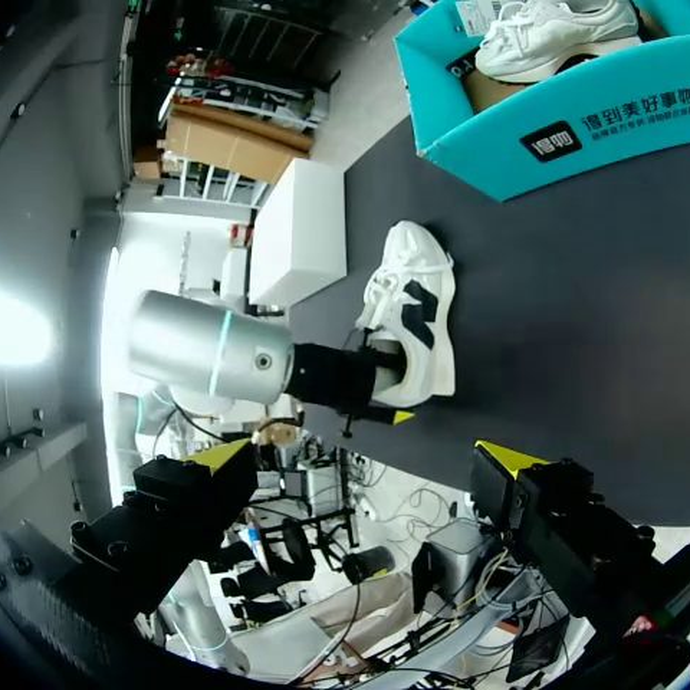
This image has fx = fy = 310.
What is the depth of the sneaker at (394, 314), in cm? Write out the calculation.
Physical span ~ 12.6 cm
Endpoints: (361, 314), (447, 314)
Span in the image = 447 - 361 = 86 px
Depth = focal length * physical span / span in the image = 310 * 12.6 / 86 = 45.4 cm
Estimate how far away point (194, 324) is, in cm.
27.0
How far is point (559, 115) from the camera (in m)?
0.176
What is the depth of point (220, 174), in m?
3.995
